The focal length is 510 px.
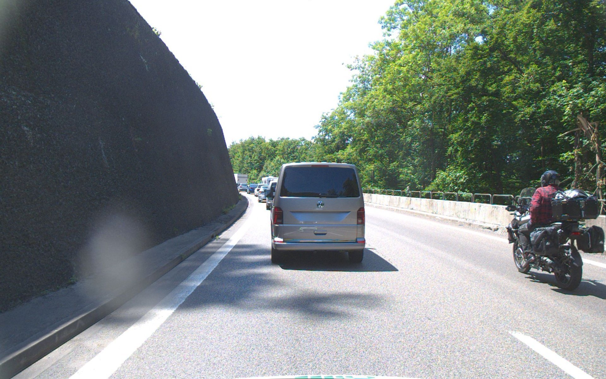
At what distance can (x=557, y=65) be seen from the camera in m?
24.8

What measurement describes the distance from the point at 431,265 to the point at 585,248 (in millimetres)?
3241

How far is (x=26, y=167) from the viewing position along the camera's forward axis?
264 inches

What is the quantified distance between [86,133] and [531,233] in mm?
7885

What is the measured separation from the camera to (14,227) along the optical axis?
610 cm

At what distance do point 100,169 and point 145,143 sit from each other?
3.63 m

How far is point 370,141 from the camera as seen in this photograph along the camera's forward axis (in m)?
61.1

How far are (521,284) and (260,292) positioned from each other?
427cm

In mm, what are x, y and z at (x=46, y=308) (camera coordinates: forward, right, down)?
(5828, -2985, 1332)

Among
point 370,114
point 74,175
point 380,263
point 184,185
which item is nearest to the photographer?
point 74,175

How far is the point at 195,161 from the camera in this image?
65.3 ft

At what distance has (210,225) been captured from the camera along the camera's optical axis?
59.5 feet

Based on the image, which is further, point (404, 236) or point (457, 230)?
point (457, 230)

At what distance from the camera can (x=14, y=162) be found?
21.2ft

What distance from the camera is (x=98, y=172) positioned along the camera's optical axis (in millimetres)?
9207

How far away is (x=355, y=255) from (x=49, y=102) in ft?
19.3

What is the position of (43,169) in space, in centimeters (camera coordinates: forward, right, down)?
(712, -370, -23)

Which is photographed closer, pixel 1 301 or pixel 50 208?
pixel 1 301

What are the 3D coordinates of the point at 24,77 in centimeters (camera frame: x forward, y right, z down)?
(732, -408, -149)

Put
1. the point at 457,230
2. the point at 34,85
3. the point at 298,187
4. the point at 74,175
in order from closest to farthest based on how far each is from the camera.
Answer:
the point at 34,85 → the point at 74,175 → the point at 298,187 → the point at 457,230

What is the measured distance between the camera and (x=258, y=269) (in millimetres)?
9450

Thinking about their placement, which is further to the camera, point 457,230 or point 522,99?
point 522,99

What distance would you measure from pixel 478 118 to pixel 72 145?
2699cm
